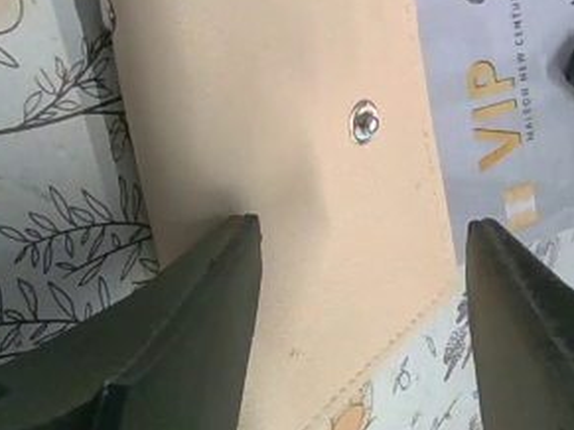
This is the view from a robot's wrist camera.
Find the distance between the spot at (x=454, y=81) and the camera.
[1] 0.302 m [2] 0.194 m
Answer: [2]
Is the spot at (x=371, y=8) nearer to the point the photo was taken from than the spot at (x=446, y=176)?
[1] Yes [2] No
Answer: [1]
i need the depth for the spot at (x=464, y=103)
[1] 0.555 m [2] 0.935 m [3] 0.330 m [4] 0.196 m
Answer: [4]
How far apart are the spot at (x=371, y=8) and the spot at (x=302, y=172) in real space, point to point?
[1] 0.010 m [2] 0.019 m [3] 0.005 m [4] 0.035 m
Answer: [4]
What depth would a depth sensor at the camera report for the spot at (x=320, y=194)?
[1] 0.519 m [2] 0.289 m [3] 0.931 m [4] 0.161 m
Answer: [4]
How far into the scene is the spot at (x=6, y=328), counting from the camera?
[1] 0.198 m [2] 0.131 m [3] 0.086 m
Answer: [2]
